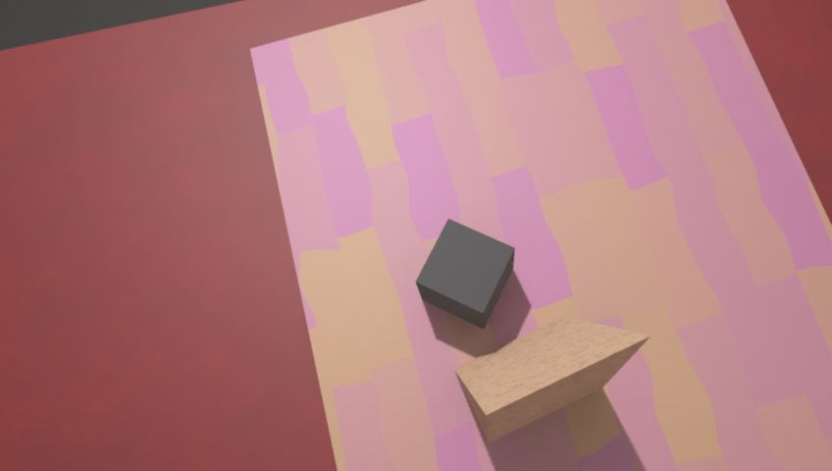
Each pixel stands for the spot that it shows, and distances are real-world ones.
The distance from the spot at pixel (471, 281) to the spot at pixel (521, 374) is 8.9 cm.
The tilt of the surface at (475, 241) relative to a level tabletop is 0 deg.
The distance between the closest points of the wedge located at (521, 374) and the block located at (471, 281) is 1.3 cm.
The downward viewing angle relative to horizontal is 70 deg.
